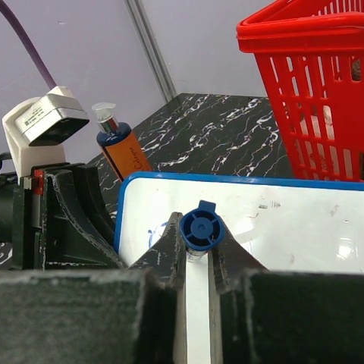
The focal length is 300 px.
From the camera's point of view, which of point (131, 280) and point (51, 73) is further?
point (51, 73)

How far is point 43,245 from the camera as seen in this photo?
0.248 meters

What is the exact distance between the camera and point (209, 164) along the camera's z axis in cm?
55.1

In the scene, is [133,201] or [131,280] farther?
[133,201]

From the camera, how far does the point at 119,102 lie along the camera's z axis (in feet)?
2.577

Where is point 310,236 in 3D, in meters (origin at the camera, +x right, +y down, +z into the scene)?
(0.090, 0.039, 0.202)

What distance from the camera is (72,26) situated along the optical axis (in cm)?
67.3

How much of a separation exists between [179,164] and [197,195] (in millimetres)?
341

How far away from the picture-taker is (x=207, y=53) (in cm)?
71.4

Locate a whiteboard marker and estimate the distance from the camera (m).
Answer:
[201,228], 0.093 m

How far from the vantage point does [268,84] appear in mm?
309

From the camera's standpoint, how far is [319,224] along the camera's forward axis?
20.0 centimetres

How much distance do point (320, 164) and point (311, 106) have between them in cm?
7.9

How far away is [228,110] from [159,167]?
228 millimetres

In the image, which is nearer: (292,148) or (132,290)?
(132,290)

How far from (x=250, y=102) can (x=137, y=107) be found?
0.314 metres

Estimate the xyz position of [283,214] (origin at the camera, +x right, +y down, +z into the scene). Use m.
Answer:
(0.074, 0.024, 0.212)

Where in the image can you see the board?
[322,227]

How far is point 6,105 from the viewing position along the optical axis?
0.620 meters
